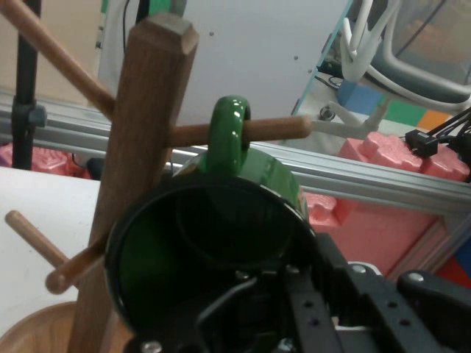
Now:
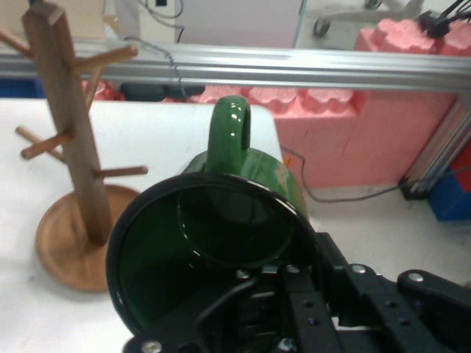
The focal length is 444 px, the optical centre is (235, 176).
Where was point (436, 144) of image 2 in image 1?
[408, 264]
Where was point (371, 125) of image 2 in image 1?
[350, 237]
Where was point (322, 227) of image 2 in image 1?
hidden
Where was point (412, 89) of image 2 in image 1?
[404, 206]
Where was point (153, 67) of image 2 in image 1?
hidden
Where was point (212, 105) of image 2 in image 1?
hidden
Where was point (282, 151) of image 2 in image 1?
hidden
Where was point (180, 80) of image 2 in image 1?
[172, 165]
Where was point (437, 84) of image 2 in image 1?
[428, 205]
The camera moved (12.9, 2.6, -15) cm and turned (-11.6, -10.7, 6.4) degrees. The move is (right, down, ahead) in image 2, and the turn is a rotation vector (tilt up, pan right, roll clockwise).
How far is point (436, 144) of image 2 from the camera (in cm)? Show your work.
In image 1: (408, 264)
Lens distortion: small
With the camera's turn undone = (408, 264) rotated by (11.6, 10.7, -6.4) degrees = (513, 151)
Parallax in x = 513 - 436 = 77 px
Pixels from centre = 513 - 235 = 278 px
Depth = (focal length × move right - pixels from centre × move ahead) / parallax = (444 × 12.9 - 278 × (-15)) / 77 = (5727.6 - (-4170)) / 77 = 9897.6 / 77 = 128.5 cm
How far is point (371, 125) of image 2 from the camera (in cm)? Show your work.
In image 1: (350, 237)
Lens distortion: small
With the camera's turn undone = (350, 237) rotated by (11.6, 10.7, -6.4) degrees = (445, 129)
Parallax in x = 445 - 371 = 74 px
Pixels from centre = 445 - 235 = 210 px
Depth = (focal length × move right - pixels from centre × move ahead) / parallax = (444 × 12.9 - 210 × (-15)) / 74 = (5727.6 - (-3150)) / 74 = 8877.6 / 74 = 120.0 cm
